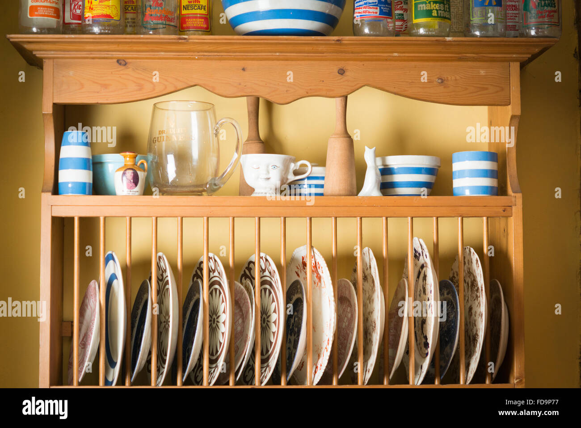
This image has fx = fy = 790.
The longest measurement of the decorative plate seen at (x=423, y=312) is around 0.26 meters.
The width across the turquoise bowl seen at (x=108, y=171) works out to 0.10 meters.
Side to side, the width of the blue and white striped jar seen at (x=75, y=164) is about 0.06 meters.
Judging true size, the larger of the white cat figurine and the face-decorated cup is the face-decorated cup.
